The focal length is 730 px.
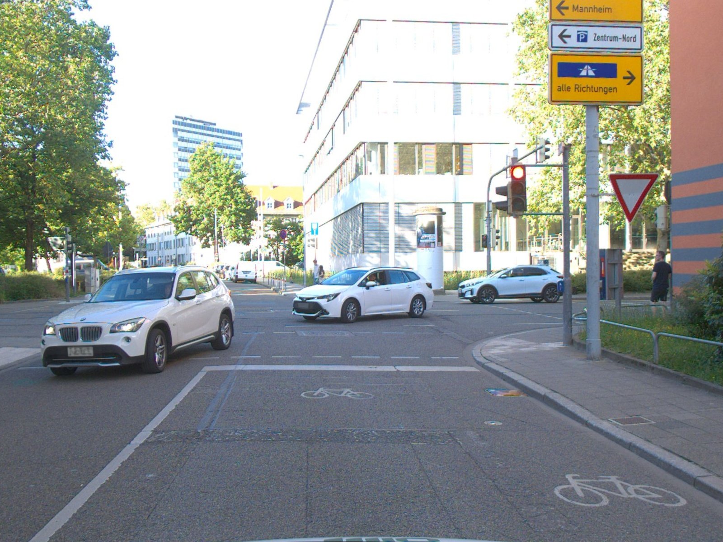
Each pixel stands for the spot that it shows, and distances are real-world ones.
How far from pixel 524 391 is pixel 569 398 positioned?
1088 mm

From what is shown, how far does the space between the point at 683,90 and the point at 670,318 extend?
7.51 m

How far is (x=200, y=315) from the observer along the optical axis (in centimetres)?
1240

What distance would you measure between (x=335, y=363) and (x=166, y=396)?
3532 mm

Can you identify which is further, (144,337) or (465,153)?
(465,153)

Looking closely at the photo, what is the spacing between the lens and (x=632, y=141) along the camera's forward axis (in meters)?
37.7

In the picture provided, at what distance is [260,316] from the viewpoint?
71.4 feet

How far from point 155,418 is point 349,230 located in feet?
151

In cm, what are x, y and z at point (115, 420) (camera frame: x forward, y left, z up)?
(750, 254, -148)

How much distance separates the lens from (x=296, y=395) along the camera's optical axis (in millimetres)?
8779

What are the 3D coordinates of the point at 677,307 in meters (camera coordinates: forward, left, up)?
(11.65, -4.98, -0.55)

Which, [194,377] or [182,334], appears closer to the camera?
[194,377]

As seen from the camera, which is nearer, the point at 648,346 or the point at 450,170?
the point at 648,346

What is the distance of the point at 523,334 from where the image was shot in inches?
642

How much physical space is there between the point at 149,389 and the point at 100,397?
629 mm

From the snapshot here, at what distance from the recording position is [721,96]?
1571cm

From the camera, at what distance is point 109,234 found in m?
54.0

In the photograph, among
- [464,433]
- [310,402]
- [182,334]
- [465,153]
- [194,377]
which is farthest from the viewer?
[465,153]

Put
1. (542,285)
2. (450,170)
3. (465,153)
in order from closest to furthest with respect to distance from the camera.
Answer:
(542,285), (465,153), (450,170)

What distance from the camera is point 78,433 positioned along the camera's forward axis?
7026 mm

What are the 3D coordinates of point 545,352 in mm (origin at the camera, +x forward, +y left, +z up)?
(12567, -3142, -1328)

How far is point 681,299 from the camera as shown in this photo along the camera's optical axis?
38.7 feet

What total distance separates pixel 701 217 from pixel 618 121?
66.2 feet
